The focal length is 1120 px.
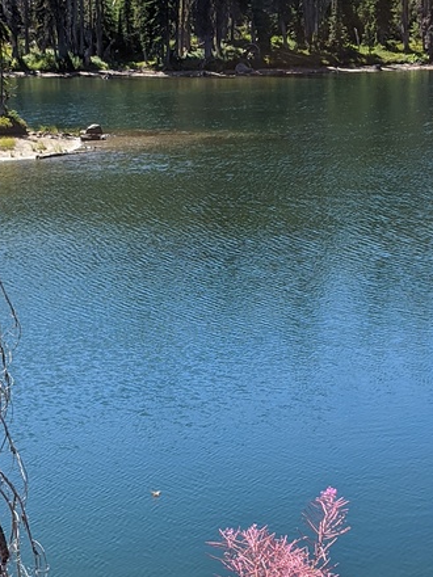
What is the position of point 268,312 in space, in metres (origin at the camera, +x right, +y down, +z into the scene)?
(0.99, 0.47, 21.56)

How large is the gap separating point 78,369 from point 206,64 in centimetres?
6166

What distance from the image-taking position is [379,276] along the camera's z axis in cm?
2419

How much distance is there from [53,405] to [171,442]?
2186 mm

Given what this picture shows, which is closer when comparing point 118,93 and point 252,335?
point 252,335

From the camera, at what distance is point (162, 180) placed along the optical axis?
35136 mm

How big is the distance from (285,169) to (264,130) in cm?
983

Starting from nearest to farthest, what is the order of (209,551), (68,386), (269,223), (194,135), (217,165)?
(209,551), (68,386), (269,223), (217,165), (194,135)

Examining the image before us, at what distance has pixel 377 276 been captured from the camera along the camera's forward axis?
2418 cm

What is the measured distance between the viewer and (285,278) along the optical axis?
2398cm

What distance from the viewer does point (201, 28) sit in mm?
79216

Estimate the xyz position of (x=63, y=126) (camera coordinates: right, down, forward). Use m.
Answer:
(-6.53, -6.90, 47.86)

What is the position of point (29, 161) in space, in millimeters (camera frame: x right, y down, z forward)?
(-6559, -4435, 39220)

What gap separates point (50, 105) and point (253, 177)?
79.5 ft

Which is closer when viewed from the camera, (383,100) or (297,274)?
(297,274)

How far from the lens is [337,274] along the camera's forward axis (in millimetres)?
24240

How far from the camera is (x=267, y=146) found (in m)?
41.8

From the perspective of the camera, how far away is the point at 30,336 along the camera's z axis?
20.0 m

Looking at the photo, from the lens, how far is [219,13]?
262ft

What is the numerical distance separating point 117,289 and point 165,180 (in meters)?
12.4

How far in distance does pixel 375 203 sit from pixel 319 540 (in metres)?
25.5

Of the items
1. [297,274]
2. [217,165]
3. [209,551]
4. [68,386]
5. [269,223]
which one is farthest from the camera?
[217,165]

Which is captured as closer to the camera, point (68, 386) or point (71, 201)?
point (68, 386)
